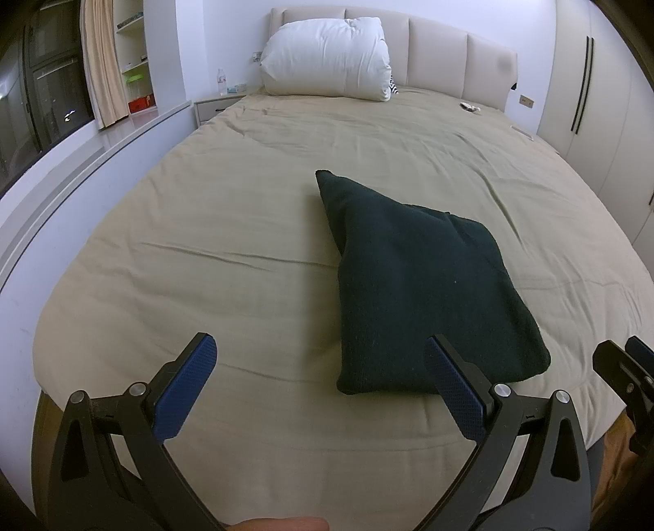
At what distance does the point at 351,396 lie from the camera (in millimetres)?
182

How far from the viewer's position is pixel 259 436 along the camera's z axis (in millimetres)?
155

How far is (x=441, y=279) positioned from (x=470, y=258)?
0.066m

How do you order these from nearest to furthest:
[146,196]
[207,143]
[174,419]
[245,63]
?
[174,419] < [146,196] < [207,143] < [245,63]

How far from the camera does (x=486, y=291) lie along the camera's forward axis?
0.782ft

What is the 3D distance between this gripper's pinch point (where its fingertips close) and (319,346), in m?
0.088

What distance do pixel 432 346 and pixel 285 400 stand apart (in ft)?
0.433

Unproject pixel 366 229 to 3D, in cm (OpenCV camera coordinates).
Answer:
(4.4, -3.7, 25.3)

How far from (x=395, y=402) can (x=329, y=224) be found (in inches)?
8.21

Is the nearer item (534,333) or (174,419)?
(174,419)

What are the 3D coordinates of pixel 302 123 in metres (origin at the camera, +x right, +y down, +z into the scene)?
(-0.057, -0.395, 0.620)

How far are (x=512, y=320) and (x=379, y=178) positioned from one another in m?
0.313

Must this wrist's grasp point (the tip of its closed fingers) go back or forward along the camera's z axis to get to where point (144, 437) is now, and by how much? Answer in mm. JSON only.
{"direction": "back", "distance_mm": 89}

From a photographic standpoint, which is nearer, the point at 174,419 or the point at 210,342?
the point at 174,419

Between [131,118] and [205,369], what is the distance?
81.59 inches

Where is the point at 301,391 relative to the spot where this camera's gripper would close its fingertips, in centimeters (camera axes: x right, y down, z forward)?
(-1.7, 6.4, 5.3)

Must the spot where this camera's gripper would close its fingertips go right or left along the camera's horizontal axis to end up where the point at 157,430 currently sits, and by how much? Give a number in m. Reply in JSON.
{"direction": "left", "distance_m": 0.048}

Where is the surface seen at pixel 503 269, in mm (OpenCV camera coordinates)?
(230, 4, 264)

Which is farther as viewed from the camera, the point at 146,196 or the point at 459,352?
the point at 146,196

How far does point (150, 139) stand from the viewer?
1013mm

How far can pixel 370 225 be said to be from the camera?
0.259 meters

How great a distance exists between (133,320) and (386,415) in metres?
0.260

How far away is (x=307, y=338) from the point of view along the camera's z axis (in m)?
0.216

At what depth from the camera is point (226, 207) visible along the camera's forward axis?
1.115 ft

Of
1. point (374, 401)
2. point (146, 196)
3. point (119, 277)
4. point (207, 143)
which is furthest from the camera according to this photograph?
point (207, 143)

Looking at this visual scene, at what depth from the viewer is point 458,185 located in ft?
1.431

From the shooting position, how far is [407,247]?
0.258 meters
